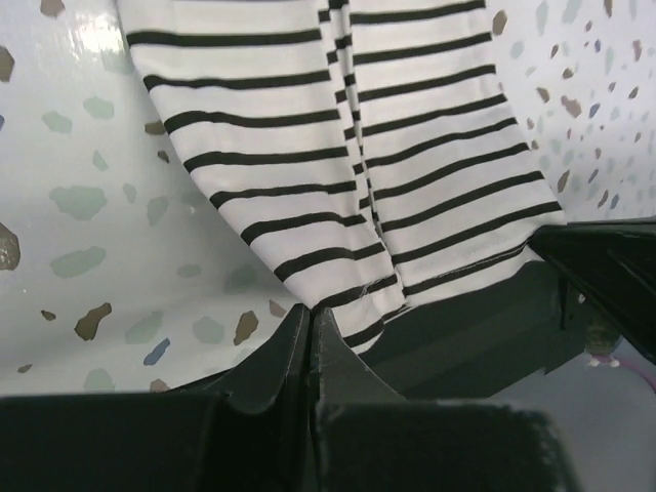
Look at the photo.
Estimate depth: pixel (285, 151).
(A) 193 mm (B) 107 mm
A

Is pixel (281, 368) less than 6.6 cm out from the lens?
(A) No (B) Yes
A

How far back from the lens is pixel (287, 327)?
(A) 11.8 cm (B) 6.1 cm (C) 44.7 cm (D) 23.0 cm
A

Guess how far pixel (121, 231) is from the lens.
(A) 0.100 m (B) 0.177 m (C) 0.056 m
B

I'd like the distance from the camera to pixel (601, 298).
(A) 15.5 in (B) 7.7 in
B

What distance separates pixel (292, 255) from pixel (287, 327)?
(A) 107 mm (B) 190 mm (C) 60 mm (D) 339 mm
C

